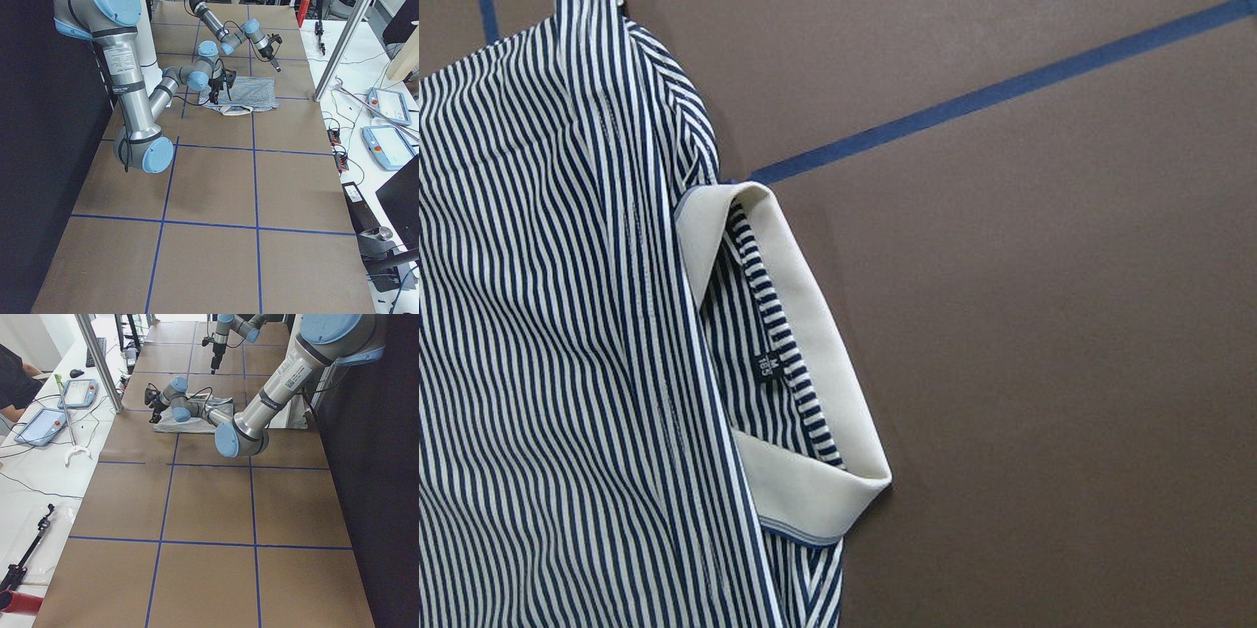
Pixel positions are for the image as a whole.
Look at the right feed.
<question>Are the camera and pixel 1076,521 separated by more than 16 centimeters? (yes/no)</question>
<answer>yes</answer>
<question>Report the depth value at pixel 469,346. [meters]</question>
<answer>0.34 meters</answer>
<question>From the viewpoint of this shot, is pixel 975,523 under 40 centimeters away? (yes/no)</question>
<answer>yes</answer>
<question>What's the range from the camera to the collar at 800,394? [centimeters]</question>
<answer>29 centimeters</answer>
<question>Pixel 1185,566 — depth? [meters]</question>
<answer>0.26 meters</answer>
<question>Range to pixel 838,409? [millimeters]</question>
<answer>286 millimeters</answer>
